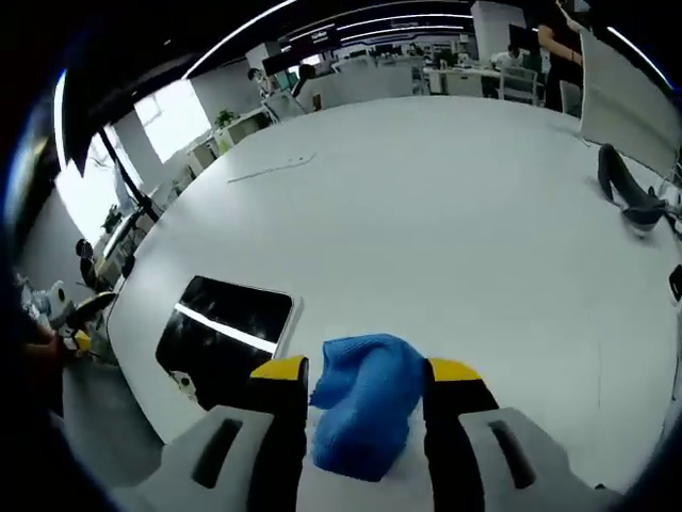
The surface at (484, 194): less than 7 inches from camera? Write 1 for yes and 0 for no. 0
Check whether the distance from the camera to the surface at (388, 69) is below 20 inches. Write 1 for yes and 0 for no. 0
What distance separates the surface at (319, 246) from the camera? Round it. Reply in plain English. It's 11 inches away.
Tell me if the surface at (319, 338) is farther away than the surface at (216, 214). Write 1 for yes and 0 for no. 0
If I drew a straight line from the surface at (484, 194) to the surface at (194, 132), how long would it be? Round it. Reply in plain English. 210 inches or so.
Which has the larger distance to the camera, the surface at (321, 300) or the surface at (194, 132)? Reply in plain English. The surface at (194, 132) is deeper.
